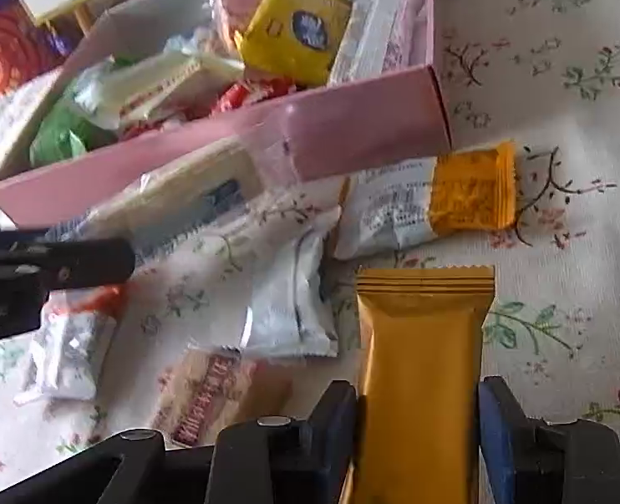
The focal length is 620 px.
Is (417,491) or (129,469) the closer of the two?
(129,469)

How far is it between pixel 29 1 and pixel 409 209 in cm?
131.0

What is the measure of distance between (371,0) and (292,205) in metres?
0.125

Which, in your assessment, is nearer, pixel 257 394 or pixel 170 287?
pixel 257 394

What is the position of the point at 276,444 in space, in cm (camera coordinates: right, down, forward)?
(-0.6, 2.9, 9.3)

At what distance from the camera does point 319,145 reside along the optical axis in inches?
10.14

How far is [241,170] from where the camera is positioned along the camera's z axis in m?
0.241

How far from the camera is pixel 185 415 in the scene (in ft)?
0.627

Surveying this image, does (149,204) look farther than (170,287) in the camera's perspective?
No

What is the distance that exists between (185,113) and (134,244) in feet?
0.300

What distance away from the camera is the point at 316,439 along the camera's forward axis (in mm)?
95

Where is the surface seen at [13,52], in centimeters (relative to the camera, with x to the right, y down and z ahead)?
(-76.1, -48.5, 138.5)

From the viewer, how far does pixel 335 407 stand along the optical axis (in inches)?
4.43

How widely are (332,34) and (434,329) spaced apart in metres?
0.220

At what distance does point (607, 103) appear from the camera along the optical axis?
0.234 metres

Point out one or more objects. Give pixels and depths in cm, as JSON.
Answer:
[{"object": "long packet", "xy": [203, 185], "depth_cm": 23.7}, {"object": "pink box", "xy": [362, 127], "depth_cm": 24.7}, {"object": "silver packet", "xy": [287, 302], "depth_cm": 21.8}, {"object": "gold packet", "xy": [420, 361], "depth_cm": 13.1}, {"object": "orange-and-white packet", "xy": [429, 202], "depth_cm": 21.9}, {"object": "red-and-white packet", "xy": [73, 344], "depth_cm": 24.4}]

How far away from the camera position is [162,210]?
0.234 meters

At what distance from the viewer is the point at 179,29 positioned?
42.3 centimetres
